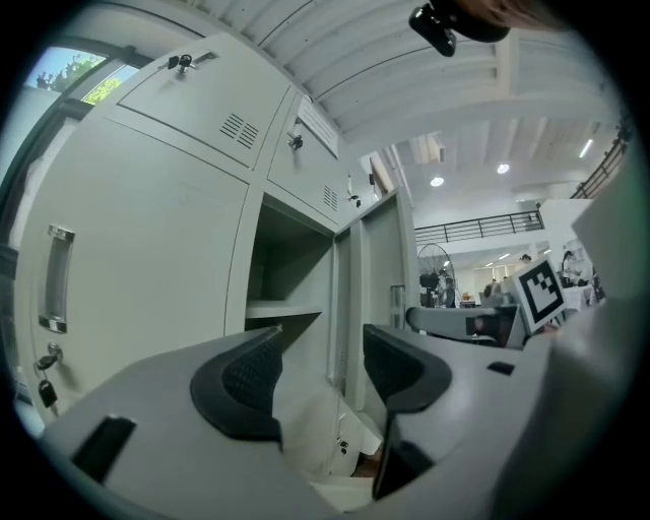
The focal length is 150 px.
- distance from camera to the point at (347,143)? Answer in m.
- 1.423 meters
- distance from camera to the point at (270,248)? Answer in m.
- 0.670 meters
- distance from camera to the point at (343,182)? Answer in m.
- 0.531 meters
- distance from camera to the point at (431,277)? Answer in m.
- 1.462 meters
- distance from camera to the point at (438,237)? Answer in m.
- 5.512 meters
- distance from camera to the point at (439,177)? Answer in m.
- 4.406 meters
